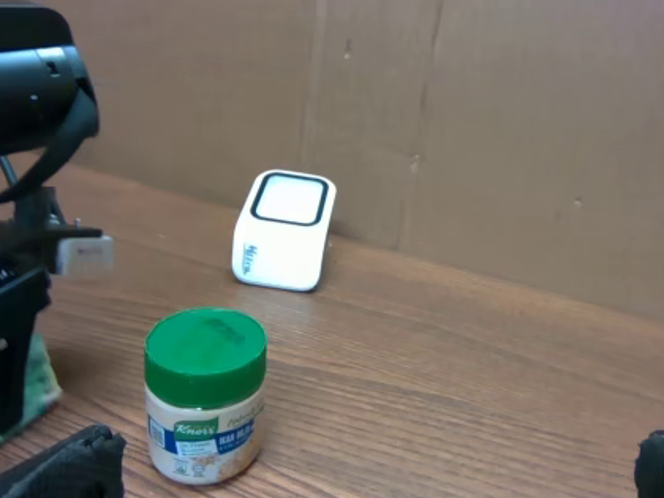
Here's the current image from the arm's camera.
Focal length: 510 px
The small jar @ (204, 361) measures 5.9cm across.
